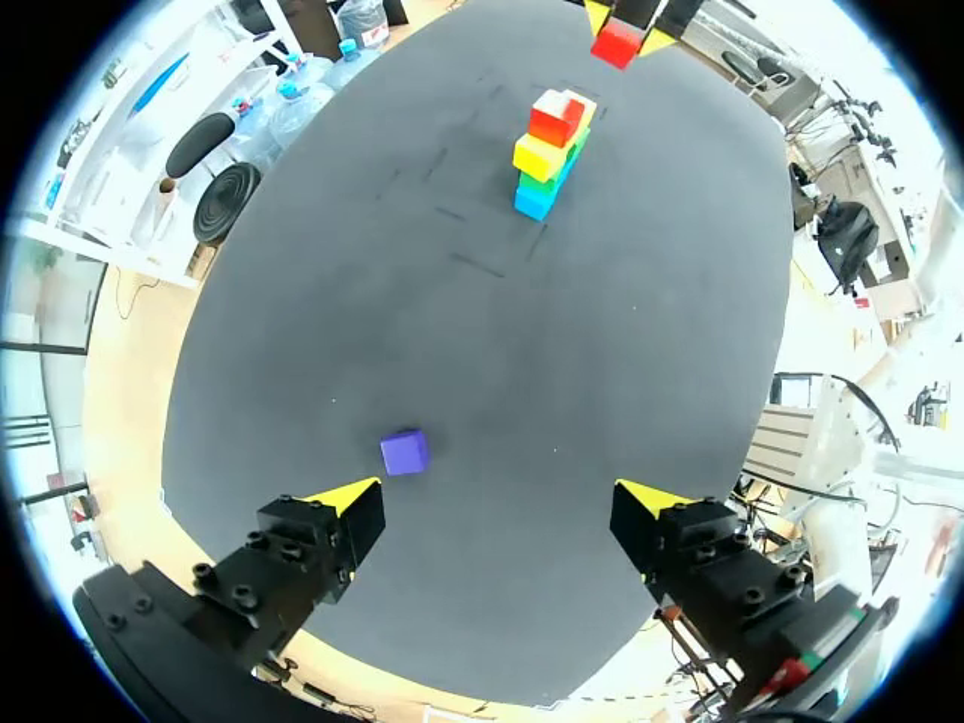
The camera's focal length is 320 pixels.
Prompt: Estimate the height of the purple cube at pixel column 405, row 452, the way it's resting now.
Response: 1.1 inches.

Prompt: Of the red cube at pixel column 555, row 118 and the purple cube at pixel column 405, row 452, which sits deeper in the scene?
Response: The purple cube.

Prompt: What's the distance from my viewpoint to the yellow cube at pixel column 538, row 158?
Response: 7.5 inches.

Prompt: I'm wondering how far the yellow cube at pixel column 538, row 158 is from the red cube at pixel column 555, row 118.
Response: 1.4 inches.

